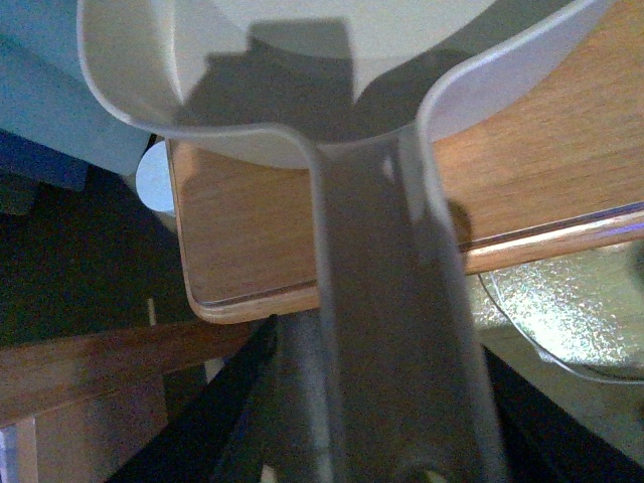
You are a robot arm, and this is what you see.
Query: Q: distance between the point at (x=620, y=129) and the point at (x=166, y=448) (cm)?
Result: About 16.6 centimetres
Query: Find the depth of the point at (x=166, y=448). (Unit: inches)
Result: About 2.4 inches
